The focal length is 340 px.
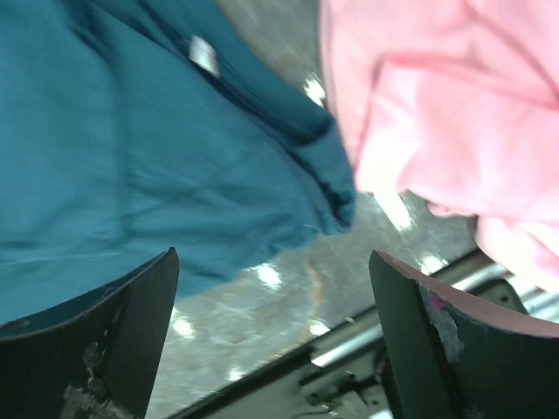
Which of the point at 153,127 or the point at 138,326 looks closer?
the point at 138,326

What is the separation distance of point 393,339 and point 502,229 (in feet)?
0.520

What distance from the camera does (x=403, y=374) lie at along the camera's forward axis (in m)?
0.111

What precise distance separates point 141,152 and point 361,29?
162 millimetres

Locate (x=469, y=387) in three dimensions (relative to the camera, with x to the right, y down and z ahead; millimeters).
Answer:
(41, 38, 73)

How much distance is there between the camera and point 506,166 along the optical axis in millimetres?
192

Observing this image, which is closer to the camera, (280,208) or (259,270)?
(280,208)

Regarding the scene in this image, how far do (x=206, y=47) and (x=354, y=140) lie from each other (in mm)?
110

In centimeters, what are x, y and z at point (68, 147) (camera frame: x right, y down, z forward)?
(-14.6, -4.4, 23.5)

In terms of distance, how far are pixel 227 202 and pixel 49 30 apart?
154 mm

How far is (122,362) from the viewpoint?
9.5 centimetres

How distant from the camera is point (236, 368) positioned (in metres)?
0.313

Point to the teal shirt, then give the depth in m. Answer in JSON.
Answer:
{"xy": [131, 148], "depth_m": 0.235}

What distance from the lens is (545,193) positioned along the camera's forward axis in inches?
7.53

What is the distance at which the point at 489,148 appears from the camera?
0.192 m

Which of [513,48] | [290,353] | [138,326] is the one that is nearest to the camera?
[138,326]

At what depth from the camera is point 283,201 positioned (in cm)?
24.5

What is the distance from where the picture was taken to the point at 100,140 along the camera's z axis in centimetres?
23.3
